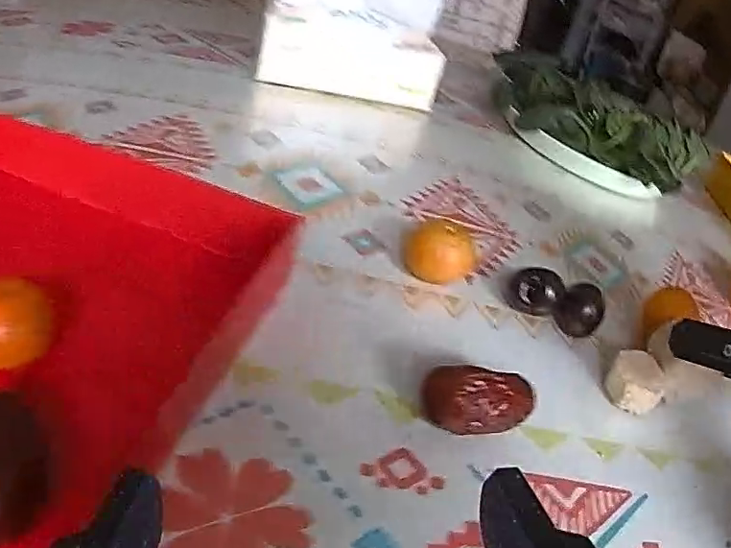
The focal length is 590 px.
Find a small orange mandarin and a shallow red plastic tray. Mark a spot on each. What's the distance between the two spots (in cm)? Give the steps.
Small orange mandarin: at (439, 250), depth: about 26.6 cm
Shallow red plastic tray: at (162, 271), depth: about 24.5 cm
Gap in the image plane: about 12.2 cm
Depth gap = 26.6 - 24.5 = 2.1 cm
Distance = sqrt(gap in the image plane^2 + depth gap^2) = sqrt(12.2^2 + 2.1^2) = 12.4 cm
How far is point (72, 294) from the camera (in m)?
0.225
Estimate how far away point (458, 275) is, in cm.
27.2
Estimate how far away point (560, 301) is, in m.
0.270
